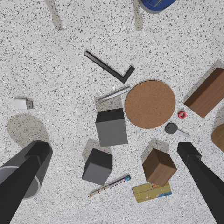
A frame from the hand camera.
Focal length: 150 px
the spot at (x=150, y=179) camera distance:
27.2 cm
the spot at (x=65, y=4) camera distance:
20.7 cm
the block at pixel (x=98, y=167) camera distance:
26.4 cm
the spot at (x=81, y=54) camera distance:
23.2 cm
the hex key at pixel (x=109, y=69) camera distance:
23.4 cm
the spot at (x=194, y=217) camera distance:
38.4 cm
